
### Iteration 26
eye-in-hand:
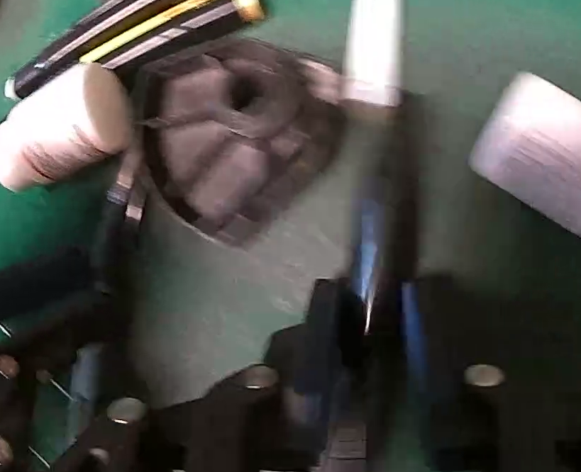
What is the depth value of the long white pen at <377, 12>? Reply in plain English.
The long white pen at <377, 12> has a depth from the camera of 142 mm.

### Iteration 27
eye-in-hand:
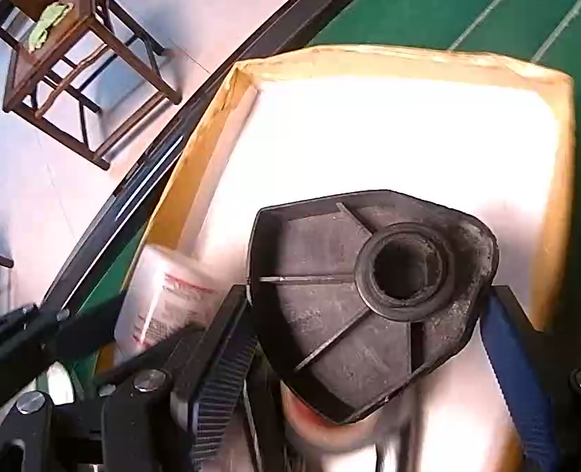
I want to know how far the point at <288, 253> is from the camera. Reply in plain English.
The point at <288, 253> sits 122 mm from the camera.
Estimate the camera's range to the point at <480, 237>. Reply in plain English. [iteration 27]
The image puts the point at <480, 237> at a depth of 106 mm.
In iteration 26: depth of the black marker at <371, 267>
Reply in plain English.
The black marker at <371, 267> lies at roughly 117 mm from the camera.
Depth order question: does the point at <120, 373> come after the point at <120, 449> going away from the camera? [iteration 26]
yes
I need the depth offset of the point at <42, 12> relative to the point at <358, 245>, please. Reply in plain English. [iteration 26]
The camera's distance to the point at <42, 12> is greater than its distance to the point at <358, 245> by 80 mm.
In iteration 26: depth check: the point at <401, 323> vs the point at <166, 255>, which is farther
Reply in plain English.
Between the point at <401, 323> and the point at <166, 255>, the one lying at greater depth is the point at <166, 255>.
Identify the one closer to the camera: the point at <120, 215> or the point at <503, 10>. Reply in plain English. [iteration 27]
For the point at <120, 215> versus the point at <503, 10>, closer to the camera is the point at <503, 10>.
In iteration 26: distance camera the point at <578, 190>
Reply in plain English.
The point at <578, 190> lies at roughly 92 mm from the camera.
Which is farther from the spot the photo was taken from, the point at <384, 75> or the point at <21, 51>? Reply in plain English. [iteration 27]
Of the point at <384, 75> and the point at <21, 51>, the camera is farther from the point at <21, 51>.
